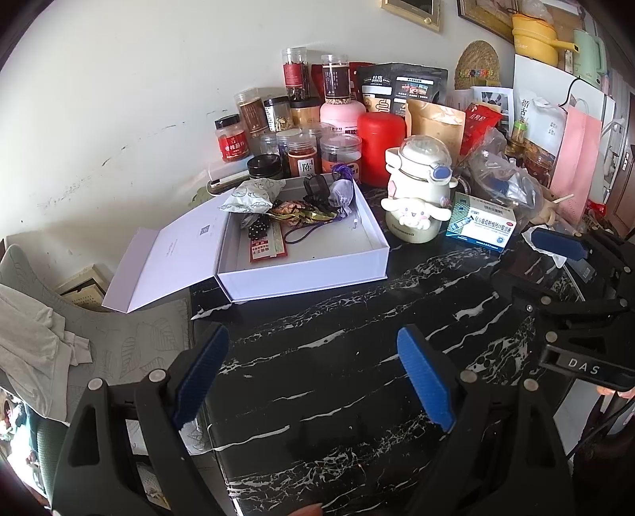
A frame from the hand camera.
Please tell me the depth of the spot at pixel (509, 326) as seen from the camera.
Around 10.1 in
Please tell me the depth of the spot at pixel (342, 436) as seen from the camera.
Around 7.9 in
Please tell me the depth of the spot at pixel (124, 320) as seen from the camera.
Around 25.2 in
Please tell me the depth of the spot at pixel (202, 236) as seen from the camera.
Around 14.6 in
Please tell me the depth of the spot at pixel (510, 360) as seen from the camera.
Around 8.8 in
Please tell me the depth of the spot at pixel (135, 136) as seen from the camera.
Around 17.1 in
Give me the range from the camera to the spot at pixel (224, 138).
Around 19.4 in
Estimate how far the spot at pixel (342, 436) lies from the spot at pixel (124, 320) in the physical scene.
Around 32.3 in
